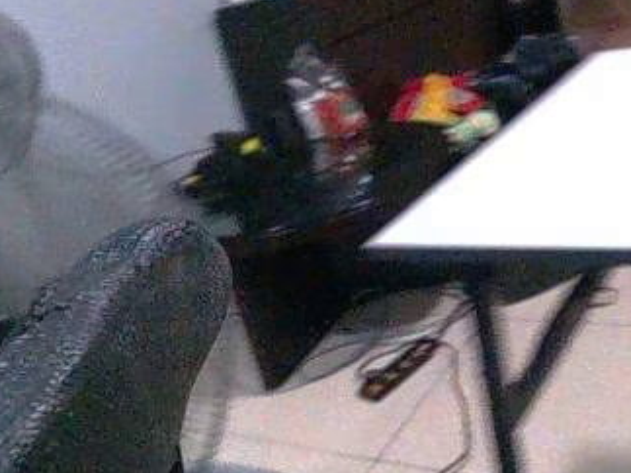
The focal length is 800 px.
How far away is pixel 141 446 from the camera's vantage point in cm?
7.9

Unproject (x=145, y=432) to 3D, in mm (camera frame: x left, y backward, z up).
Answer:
(16, -80, -19)

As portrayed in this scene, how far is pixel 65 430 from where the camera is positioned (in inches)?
2.66

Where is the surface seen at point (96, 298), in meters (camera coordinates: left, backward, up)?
(0.020, -0.079, -0.006)

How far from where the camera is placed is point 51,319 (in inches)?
3.02

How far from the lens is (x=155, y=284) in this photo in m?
0.084

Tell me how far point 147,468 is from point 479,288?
0.726m

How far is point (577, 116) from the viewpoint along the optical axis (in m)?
0.908

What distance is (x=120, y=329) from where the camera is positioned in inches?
3.00

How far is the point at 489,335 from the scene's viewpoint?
817 millimetres

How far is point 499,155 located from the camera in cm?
85.9

